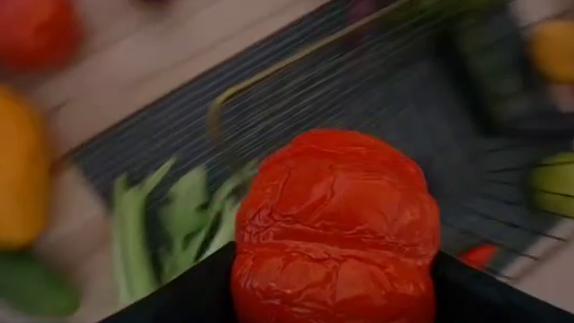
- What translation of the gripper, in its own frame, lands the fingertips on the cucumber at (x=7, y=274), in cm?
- left: 23.6 centimetres, then down: 9.2 centimetres, then forward: 14.0 centimetres
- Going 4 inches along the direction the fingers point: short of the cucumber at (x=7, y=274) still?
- yep
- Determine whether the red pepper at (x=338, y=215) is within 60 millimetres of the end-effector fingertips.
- yep
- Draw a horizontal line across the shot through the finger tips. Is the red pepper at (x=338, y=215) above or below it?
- above
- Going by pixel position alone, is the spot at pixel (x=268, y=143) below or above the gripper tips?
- above
